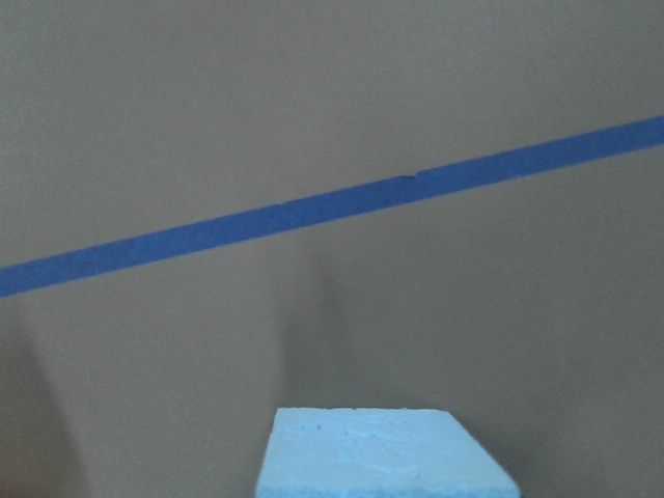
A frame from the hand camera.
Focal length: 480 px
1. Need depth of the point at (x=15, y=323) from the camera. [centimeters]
16.5 cm
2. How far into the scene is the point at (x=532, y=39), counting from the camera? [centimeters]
17.0 cm
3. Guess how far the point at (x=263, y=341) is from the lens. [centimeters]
16.7 cm
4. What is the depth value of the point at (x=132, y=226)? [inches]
6.6 in
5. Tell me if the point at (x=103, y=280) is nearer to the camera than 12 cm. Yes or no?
no
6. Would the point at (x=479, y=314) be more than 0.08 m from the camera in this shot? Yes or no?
yes
